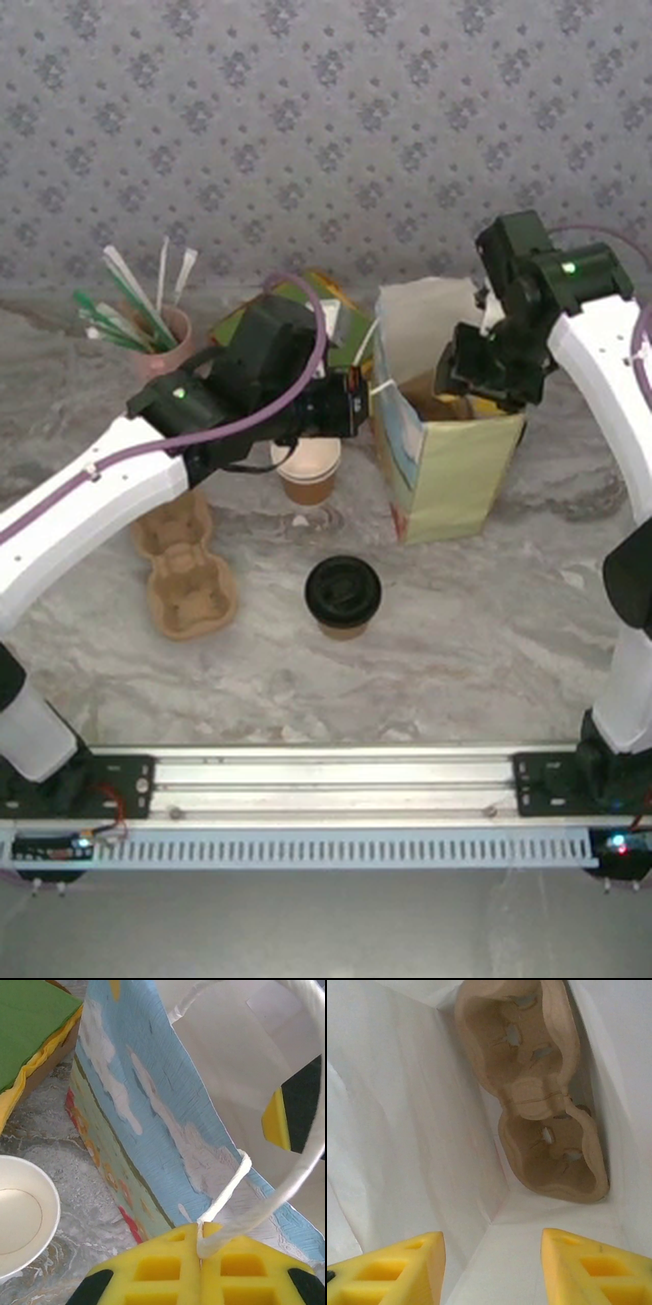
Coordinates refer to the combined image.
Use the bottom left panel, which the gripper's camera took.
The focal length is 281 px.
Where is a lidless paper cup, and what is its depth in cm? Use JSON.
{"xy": [7, 1219], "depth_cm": 27.3}
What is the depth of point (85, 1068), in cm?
23.9
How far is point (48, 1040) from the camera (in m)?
0.300
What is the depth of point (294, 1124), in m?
0.145
